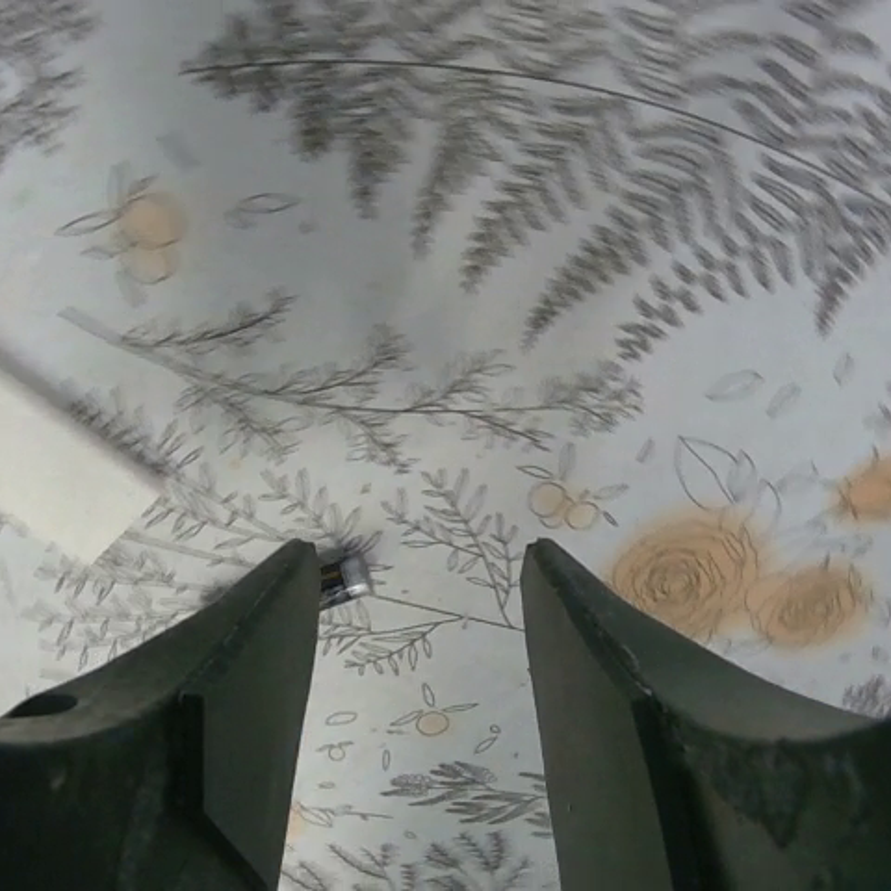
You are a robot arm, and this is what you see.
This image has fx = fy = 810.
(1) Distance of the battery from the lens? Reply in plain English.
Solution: Along the camera's viewing axis, the battery is 19.5 centimetres out.
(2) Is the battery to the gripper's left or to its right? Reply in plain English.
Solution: With the gripper as reference, the battery sits to the left.
